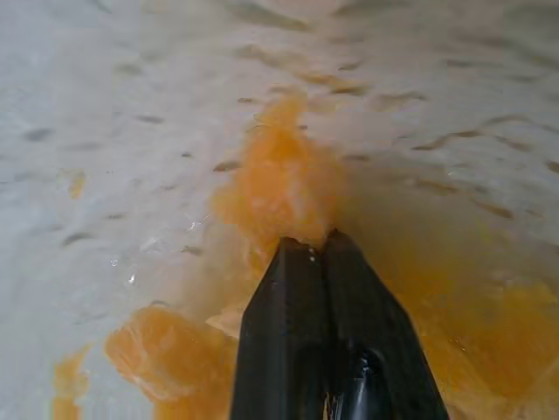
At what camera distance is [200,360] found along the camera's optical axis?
0.101 metres

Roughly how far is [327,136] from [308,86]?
13mm

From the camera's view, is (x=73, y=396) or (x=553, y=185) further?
(x=73, y=396)

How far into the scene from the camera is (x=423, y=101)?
0.279 feet

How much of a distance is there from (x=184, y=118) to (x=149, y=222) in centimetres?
3.5

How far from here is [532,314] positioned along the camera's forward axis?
0.272 ft

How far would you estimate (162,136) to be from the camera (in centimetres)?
10.0

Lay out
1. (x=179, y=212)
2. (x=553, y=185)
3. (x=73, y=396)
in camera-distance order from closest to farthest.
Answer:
(x=553, y=185) < (x=179, y=212) < (x=73, y=396)

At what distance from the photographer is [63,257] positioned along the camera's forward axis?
0.117 metres

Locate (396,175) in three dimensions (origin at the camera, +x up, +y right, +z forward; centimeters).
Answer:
(1.0, 3.3, 9.3)

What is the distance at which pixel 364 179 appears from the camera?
91 millimetres

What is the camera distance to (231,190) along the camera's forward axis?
0.096m

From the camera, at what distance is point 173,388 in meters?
0.108

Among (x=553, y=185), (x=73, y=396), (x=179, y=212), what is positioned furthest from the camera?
(x=73, y=396)

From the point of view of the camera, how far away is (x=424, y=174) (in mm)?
92

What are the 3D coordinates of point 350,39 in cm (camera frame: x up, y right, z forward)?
(4.2, 1.8, 8.4)

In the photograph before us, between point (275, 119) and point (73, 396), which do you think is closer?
point (275, 119)

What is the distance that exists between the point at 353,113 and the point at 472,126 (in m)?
0.031

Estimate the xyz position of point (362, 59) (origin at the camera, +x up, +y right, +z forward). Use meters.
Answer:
(0.037, 0.021, 0.083)

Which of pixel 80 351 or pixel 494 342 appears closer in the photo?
pixel 494 342
